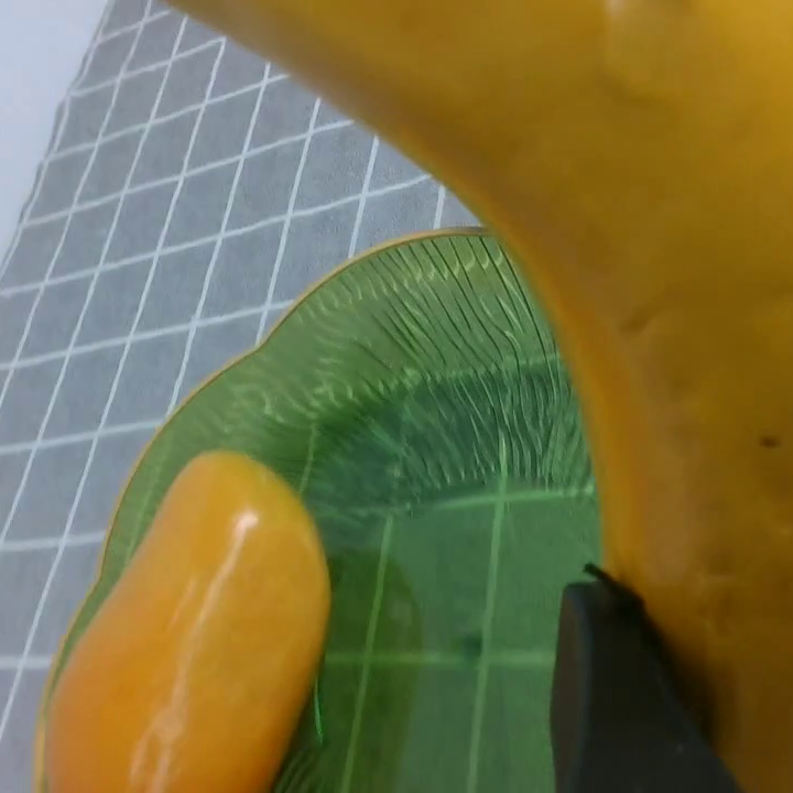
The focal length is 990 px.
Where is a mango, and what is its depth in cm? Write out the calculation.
Pixel: (189, 627)
Edge pixels: (102, 604), (305, 700)
Size in the image = sqrt((305 - 102)^2 + (700 - 604)^2) = 225 px
Physical size: about 6.8 cm
Depth = focal length * physical size / size in the image = 990 * 6.8 / 225 = 29.9 cm
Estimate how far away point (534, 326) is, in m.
0.33
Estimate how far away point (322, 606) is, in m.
0.30
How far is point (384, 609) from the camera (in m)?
0.32
